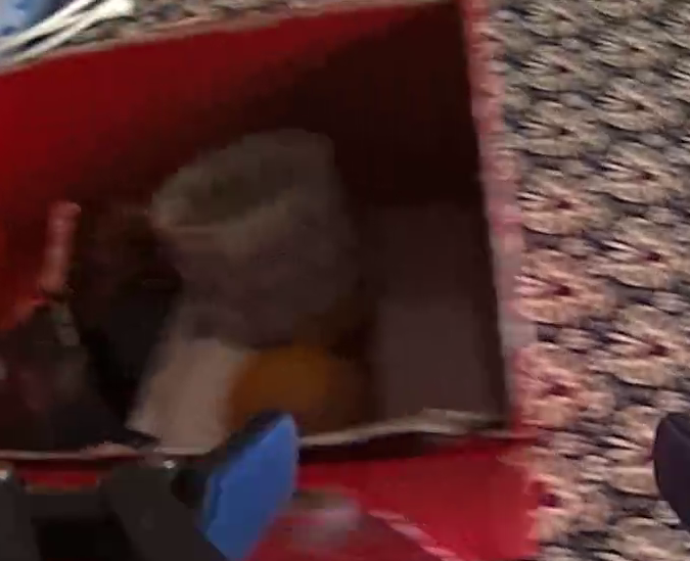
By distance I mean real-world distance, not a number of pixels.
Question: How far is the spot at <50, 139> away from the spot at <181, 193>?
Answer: About 82 mm

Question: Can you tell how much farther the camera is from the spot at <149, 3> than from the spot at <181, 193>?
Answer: About 211 mm

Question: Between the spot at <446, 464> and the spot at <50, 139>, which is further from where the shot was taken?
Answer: The spot at <50, 139>

